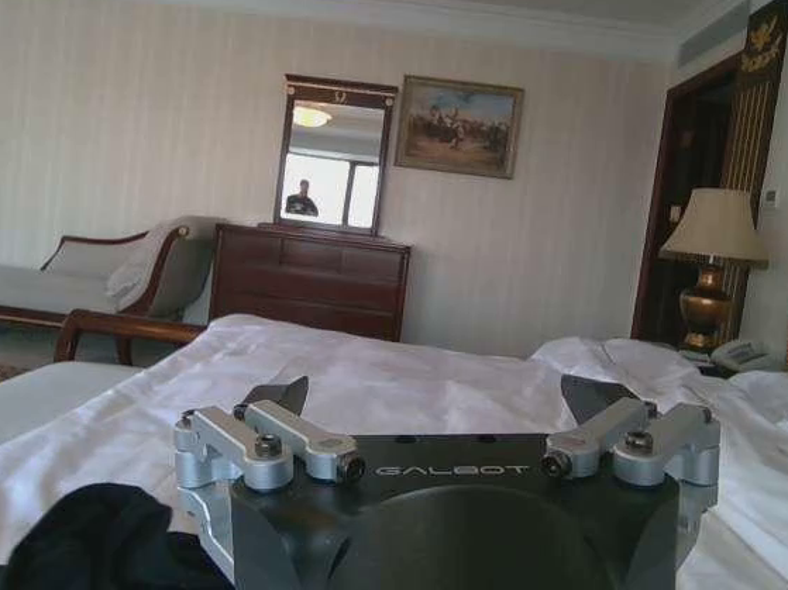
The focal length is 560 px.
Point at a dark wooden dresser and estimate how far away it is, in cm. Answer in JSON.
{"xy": [313, 279], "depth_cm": 326.4}
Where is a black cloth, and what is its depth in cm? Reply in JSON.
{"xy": [103, 540], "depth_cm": 44.2}
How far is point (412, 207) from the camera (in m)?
3.701
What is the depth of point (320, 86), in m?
3.584
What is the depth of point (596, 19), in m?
3.595
